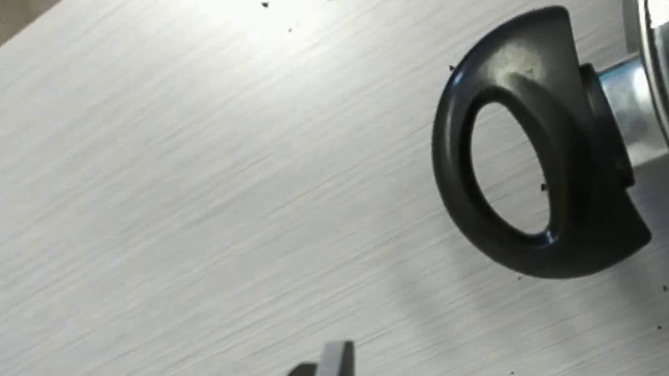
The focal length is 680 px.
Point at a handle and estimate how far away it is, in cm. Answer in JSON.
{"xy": [519, 72], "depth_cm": 20.2}
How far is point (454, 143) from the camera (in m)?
0.207
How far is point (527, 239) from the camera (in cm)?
21.4
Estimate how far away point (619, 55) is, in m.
0.297
